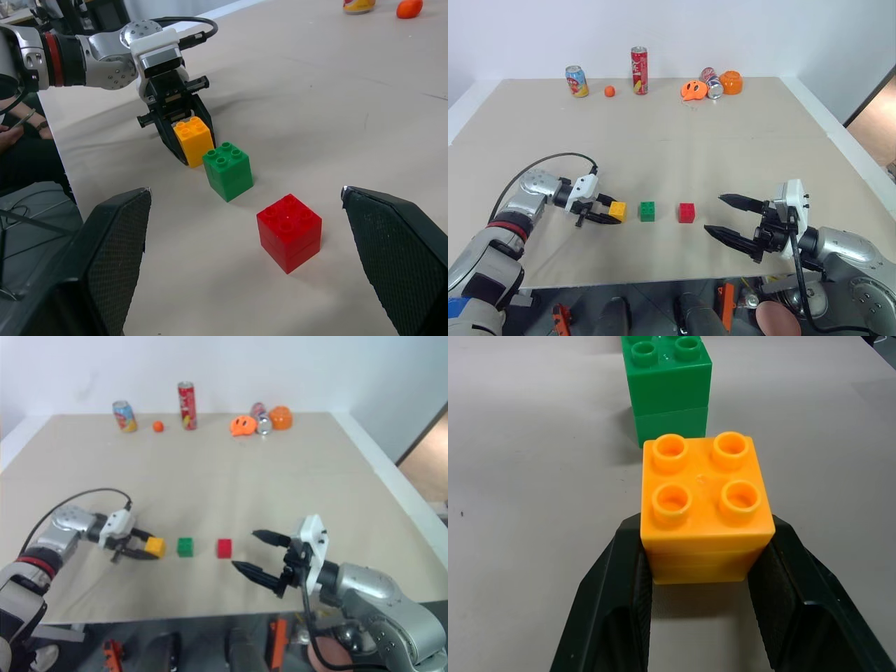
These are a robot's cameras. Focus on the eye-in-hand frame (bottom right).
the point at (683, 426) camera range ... 115 millimetres.
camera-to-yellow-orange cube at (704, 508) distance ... 70 millimetres.
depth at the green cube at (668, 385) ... 98 millimetres.
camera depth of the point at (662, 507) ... 69 millimetres.
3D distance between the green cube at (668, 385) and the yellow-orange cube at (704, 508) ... 52 millimetres.
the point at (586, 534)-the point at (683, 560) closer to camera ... The point at (683, 560).
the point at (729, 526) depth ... 67 millimetres.
